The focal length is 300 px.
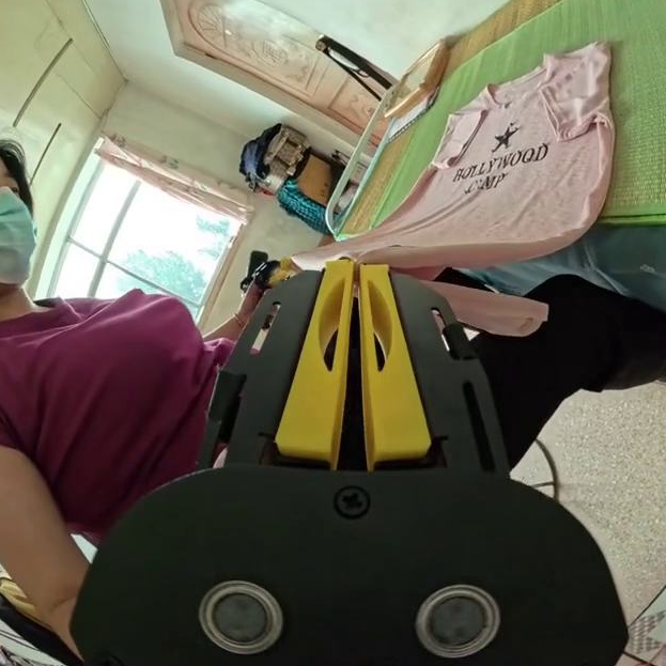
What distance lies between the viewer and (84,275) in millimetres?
3674

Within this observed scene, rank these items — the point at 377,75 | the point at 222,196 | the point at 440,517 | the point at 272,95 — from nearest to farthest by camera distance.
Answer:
1. the point at 440,517
2. the point at 377,75
3. the point at 272,95
4. the point at 222,196

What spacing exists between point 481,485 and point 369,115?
119.83 inches

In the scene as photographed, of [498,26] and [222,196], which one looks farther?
[222,196]

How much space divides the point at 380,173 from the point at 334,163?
7.174 ft

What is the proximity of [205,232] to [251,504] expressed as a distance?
14.691 ft

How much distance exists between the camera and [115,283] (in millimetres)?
3843

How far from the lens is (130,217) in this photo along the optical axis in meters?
3.598

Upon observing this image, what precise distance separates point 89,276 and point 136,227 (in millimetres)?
1121

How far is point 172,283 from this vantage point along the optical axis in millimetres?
4049

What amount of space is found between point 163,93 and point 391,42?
142.90 inches

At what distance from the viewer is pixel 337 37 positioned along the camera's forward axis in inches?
52.95

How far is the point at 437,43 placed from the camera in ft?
3.505

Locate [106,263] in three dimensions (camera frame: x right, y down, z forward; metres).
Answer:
(-3.422, -0.865, 3.707)

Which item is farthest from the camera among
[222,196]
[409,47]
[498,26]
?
[222,196]

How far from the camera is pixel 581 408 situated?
0.818 metres

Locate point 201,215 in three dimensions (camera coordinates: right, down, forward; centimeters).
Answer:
(-189.7, -158.5, 380.1)

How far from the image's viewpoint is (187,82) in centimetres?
252.5

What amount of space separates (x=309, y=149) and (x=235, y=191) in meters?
1.218

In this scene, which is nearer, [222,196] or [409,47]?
[409,47]

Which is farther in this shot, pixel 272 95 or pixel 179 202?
pixel 179 202

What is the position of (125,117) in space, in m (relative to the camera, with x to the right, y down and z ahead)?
(-3.085, -2.868, 2.954)

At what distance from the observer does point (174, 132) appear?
3.220 meters
